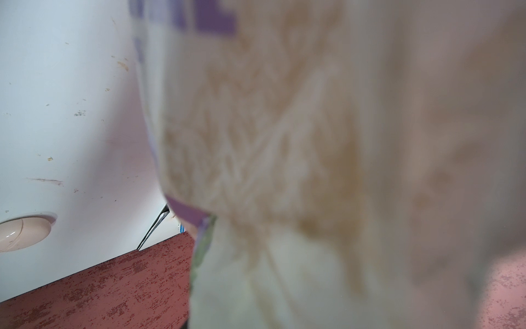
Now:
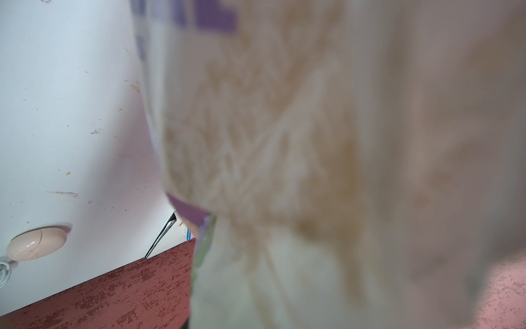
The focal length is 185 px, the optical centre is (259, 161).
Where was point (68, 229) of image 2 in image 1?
[53, 219]
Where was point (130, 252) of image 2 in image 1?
[121, 244]
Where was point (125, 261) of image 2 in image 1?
[116, 253]
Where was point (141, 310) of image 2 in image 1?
[132, 302]
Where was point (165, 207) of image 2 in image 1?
[158, 198]
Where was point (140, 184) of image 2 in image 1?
[131, 173]
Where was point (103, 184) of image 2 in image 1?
[90, 172]
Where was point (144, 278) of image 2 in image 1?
[136, 270]
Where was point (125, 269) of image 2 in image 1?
[116, 261]
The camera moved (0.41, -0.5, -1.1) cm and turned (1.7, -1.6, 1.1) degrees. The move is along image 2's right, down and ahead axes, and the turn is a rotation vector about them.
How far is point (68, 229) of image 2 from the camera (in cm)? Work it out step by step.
In image 1: (53, 219)
Lens distortion: small
Without the rotation = (53, 219) rotated by (-1.7, 1.6, -1.1) degrees = (63, 227)
Shift in x = 63 - 68 = -5 px, too small to triangulate
Depth by eye ≈ 27.0 cm
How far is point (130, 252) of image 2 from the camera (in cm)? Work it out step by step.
In image 1: (121, 244)
Lens distortion: small, but non-square pixels can throw off triangulation
Depth by eye ≈ 45.4 cm
